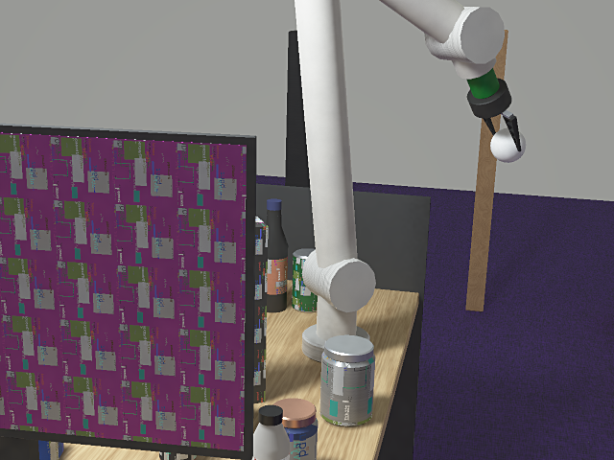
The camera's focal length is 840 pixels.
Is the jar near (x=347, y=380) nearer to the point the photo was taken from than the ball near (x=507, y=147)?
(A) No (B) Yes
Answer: B
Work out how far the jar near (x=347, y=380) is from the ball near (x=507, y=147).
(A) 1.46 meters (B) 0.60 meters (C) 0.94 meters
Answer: B
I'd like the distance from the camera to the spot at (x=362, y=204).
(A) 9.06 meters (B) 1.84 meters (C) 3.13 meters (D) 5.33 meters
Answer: B
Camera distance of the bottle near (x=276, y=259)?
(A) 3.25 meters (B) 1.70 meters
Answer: B
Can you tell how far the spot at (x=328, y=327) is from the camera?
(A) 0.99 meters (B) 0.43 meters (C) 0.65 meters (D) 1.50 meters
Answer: D
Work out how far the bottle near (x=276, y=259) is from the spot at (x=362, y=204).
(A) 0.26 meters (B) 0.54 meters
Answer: A
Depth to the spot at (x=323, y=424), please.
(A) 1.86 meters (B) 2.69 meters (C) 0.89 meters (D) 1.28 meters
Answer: D
